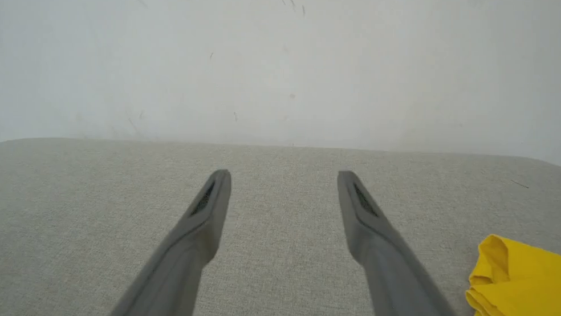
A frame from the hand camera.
Which is further off, point (321, 158) or point (113, 60)? Reply in plain English.

Comparing how far point (321, 158) and point (113, 60) are from the camera, the farther is point (113, 60).

Is the distance from the camera to point (248, 254) greater than the distance to point (412, 144)? Yes or no?

No

Using depth, how far is point (292, 285) from point (248, 254)? Reply in plain English.

Point (292, 285) and point (248, 254) are 5.1 centimeters apart.

Checking: how far is point (412, 138) from my camera right now? Reply in plain English.

Measured from the camera, point (412, 138) is 55.0 centimeters away.

What's the depth of point (304, 163) in this frame? Reply in plain English.

The camera is separated from point (304, 163) by 40.7 centimeters.

Range to point (292, 285)? Reply in plain English.

Point (292, 285) lies at roughly 24.1 centimeters from the camera.

what's the real distance point (304, 163) to point (412, 144)
Reply in plain English.

The estimated distance from point (412, 144) to point (304, 163) is 27.7 centimeters.

How far is point (321, 158) away from point (412, 138)? Reply in plain English.

The Euclidean distance from point (321, 158) to point (412, 138) measures 23.8 centimeters.

